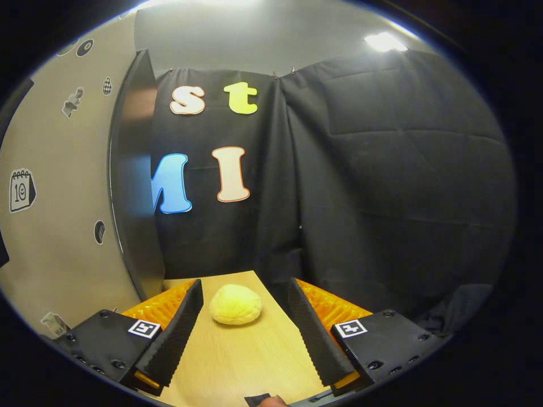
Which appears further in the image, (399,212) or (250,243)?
(250,243)

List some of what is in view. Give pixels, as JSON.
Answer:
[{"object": "door", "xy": [64, 226]}, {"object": "light wooden desk", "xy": [245, 362]}]

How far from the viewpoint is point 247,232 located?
2.594 feet

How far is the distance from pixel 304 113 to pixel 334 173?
1.276 ft

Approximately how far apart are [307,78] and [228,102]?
47.9 cm

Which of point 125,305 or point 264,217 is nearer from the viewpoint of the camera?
point 125,305

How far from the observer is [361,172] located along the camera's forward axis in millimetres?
646

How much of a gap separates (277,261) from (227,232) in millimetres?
307

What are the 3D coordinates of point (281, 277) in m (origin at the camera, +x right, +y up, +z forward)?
(0.061, -0.431, 0.856)

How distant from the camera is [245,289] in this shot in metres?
0.48

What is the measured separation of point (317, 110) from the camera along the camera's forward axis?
0.76 meters

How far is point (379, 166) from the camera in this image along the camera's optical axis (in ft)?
1.94

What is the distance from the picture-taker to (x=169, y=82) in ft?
2.10

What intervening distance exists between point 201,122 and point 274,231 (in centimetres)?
67.8

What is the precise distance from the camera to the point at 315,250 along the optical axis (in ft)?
2.56

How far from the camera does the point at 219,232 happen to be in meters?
0.73

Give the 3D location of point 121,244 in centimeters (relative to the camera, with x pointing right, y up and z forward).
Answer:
(-28.1, -8.9, 24.7)

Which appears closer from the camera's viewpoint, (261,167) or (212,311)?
(212,311)
